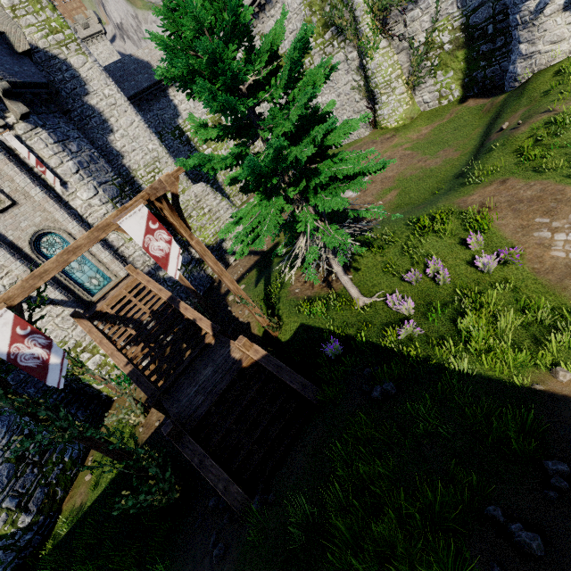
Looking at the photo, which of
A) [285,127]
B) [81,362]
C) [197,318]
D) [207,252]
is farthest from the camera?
[81,362]

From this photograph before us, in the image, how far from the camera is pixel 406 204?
15.1m

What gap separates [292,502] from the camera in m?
5.73

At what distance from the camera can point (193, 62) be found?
5.89m

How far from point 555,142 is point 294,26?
75.3 ft

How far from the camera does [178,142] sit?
2838 centimetres

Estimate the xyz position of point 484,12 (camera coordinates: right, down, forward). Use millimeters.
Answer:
(11766, -16155, 16922)

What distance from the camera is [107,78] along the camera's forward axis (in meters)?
17.8

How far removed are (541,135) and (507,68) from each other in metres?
10.9

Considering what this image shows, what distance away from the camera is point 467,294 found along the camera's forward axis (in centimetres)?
855

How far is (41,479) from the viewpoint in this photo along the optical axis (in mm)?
12422

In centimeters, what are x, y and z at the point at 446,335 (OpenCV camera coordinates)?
(424, 130, 752)

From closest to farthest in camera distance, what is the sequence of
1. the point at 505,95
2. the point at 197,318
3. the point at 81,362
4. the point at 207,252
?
the point at 207,252
the point at 197,318
the point at 81,362
the point at 505,95

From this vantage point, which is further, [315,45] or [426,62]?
[315,45]

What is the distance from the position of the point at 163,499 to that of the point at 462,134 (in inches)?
921

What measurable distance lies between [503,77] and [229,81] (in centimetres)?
2146

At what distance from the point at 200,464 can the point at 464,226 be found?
11.3 metres

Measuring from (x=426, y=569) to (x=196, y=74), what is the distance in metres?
9.26

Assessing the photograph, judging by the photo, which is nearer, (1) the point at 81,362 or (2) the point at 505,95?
(1) the point at 81,362

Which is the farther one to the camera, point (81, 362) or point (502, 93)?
point (502, 93)

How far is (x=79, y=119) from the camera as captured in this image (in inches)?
672

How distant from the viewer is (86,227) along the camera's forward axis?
48.2 ft

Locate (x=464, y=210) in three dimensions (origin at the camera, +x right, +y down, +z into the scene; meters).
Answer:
(6.74, -2.84, 10.75)
